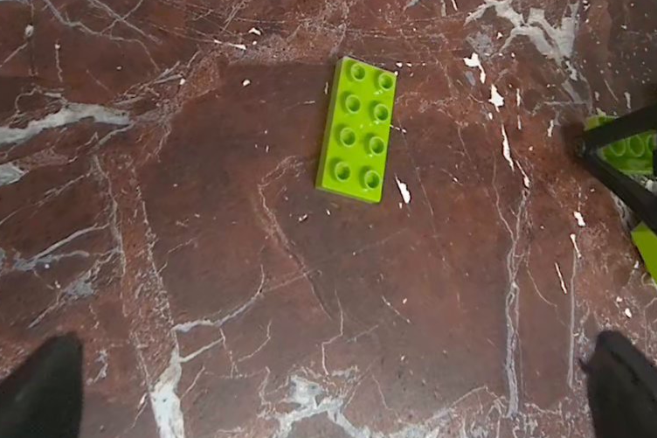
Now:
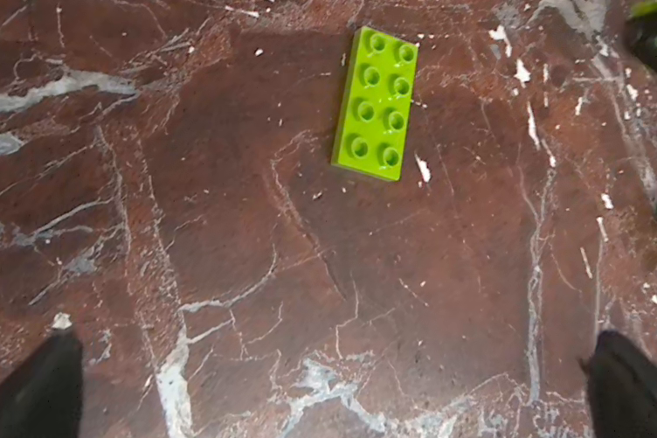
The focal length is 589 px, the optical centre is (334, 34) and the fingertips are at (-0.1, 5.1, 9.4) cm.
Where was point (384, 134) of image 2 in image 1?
[365, 158]
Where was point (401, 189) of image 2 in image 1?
[382, 210]
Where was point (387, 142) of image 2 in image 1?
[368, 165]
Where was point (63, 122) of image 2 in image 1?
[61, 152]
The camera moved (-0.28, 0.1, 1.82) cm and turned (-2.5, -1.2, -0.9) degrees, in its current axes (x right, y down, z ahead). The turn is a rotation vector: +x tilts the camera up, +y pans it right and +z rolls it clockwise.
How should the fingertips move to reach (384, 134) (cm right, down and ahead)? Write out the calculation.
Same point in image 1: (365, 158)
Lens distortion: small
Without the rotation = (365, 158) rotated by (2.5, 1.2, 0.9) degrees = (375, 132)
Parallax in x = 375 - 384 = -9 px, too small to triangulate
Depth by eye ≈ 27.6 cm
Right of the camera ≈ 2.3 cm
Down from the camera ≈ 4.4 cm
From the fingertips = (right, down, depth) - fingertips = (2.3, 4.4, 27.6) - (-0.1, 5.1, 9.4) = (2.4, -0.7, 18.2) cm
Between the fingers? no
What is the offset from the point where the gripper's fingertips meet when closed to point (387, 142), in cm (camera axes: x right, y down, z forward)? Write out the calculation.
Same point in image 1: (368, 165)
Lens distortion: small
Without the rotation = (368, 165) rotated by (2.5, 1.2, 0.9) degrees = (378, 139)
Parallax in x = 378 - 387 = -9 px, too small to triangulate
Depth by eye ≈ 27.6 cm
Right of the camera ≈ 2.5 cm
Down from the camera ≈ 4.7 cm
From the fingertips = (right, down, depth) - fingertips = (2.5, 4.7, 27.6) - (-0.1, 5.1, 9.4) = (2.6, -0.4, 18.2) cm
Between the fingers? no
